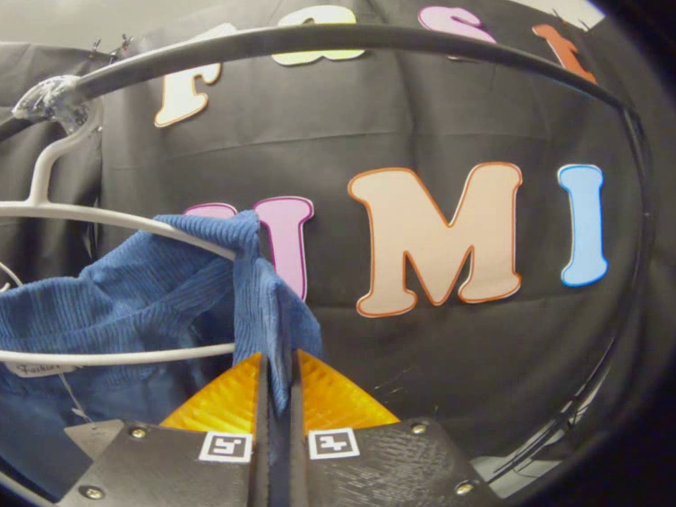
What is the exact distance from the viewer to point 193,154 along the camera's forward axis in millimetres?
553

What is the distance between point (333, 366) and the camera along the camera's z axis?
0.550 meters

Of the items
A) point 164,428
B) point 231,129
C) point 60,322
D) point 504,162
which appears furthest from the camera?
point 231,129

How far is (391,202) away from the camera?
0.503m

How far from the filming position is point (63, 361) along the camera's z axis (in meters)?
0.097

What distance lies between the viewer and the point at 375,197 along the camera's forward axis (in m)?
0.504

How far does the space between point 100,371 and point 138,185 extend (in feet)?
2.101

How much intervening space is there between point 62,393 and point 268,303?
18.0cm

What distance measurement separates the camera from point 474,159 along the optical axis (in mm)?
489

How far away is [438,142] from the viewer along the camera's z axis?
49.6 cm

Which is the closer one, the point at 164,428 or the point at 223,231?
the point at 164,428

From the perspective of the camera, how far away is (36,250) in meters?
0.409

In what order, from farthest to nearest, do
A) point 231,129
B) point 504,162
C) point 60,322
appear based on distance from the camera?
point 231,129 → point 504,162 → point 60,322

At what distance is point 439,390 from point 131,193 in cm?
91.9

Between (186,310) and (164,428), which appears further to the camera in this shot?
(186,310)

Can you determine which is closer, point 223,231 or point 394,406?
point 223,231

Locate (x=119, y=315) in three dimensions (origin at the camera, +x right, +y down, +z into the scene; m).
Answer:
(-0.134, 0.048, 0.138)

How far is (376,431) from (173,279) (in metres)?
0.151

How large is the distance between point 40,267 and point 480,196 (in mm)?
1025

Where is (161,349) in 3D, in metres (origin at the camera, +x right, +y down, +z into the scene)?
(-0.113, 0.076, 0.154)

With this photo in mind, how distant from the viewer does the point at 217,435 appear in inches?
2.65

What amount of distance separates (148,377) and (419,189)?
0.500 meters

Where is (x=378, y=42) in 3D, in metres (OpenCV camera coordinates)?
(0.028, -0.118, 0.106)
